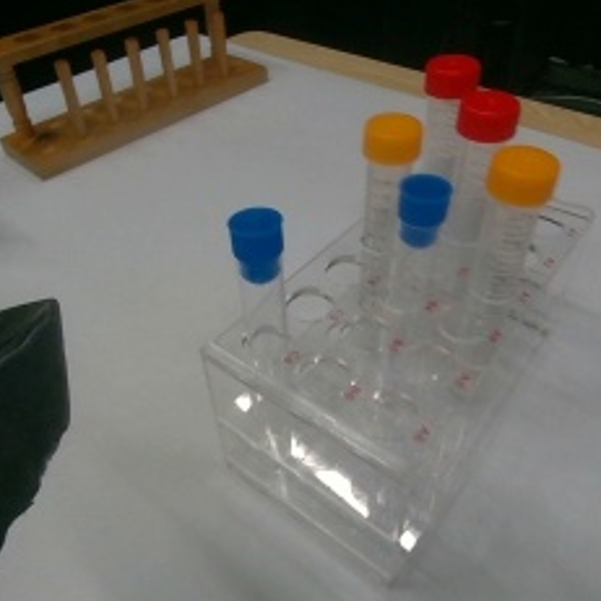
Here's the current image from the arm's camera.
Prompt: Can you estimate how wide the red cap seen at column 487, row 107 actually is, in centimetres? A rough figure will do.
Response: 2 cm.

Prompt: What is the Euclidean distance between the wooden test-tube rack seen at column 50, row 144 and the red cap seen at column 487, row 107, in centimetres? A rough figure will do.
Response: 35 cm.

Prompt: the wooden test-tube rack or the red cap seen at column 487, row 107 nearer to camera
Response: The red cap.

